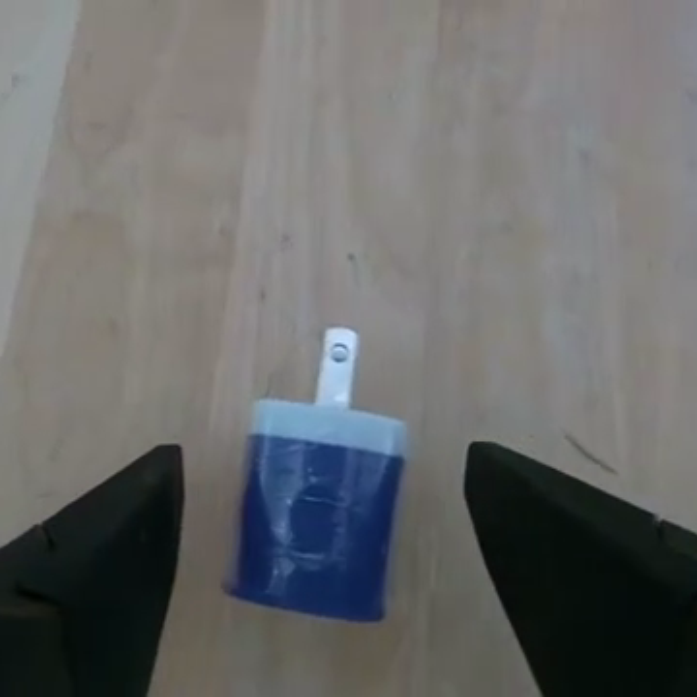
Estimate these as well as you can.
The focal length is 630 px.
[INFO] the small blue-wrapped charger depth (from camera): 0.10 m
